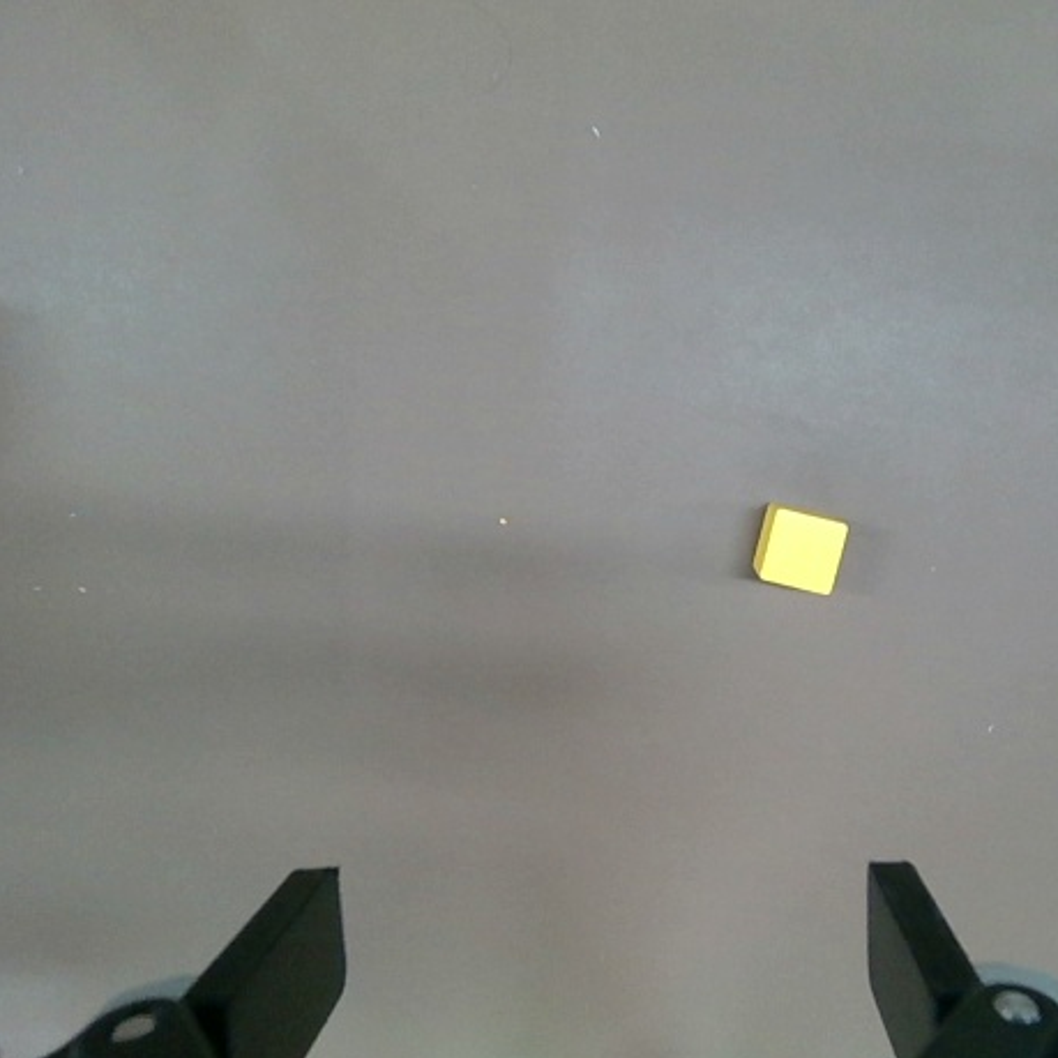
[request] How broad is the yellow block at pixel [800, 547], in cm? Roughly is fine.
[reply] 6 centimeters wide.
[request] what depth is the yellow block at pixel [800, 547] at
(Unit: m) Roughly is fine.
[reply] About 0.59 meters from the camera.
